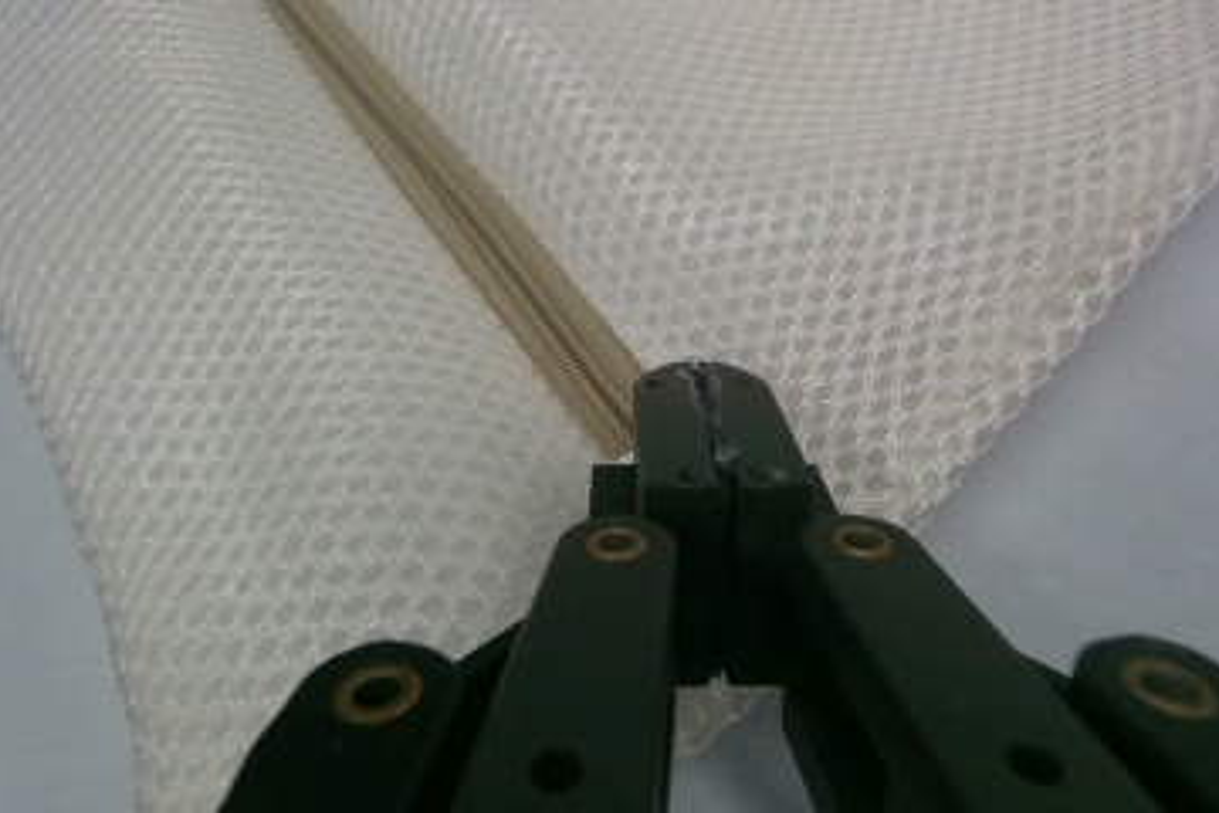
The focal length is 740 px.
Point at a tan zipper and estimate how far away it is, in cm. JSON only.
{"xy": [577, 350], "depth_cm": 11.4}
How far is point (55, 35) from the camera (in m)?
0.178
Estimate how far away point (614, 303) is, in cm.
11.7
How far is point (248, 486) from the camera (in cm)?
10.2
